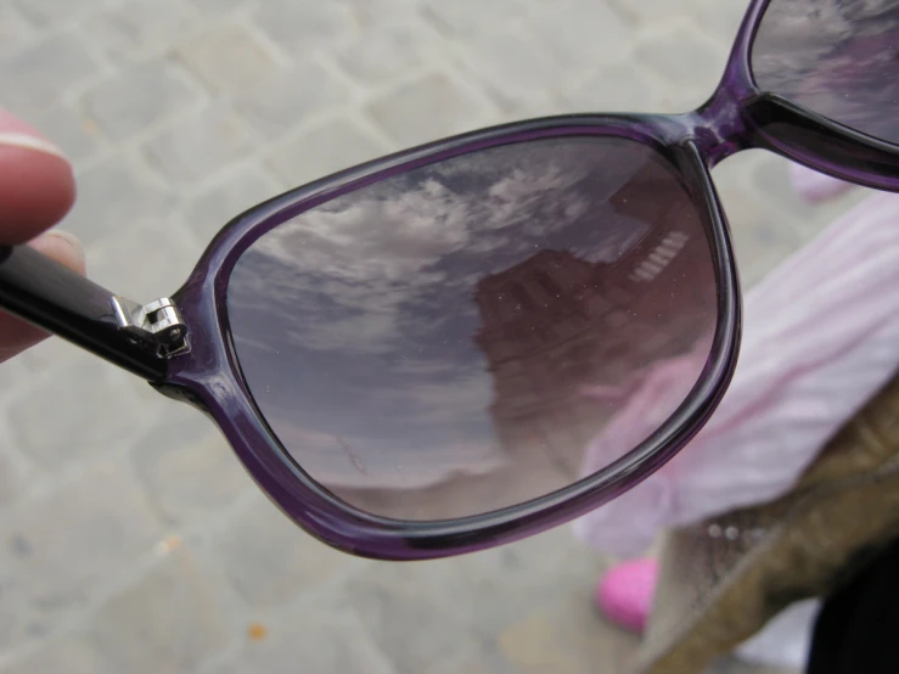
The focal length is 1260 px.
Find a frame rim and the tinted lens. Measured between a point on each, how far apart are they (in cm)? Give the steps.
Frame rim: pixel (478, 529), depth: about 13.4 cm
Tinted lens: pixel (476, 323), depth: about 15.1 cm
Gap in the image plane: about 2.2 cm
Depth gap = 15.1 - 13.4 = 1.7 cm
Distance = sqrt(gap in the image plane^2 + depth gap^2) = sqrt(2.2^2 + 1.7^2) = 2.8 cm
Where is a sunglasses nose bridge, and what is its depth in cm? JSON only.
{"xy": [719, 127], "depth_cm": 16.2}
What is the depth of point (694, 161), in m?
0.158
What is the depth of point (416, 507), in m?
0.138
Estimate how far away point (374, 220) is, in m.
0.153
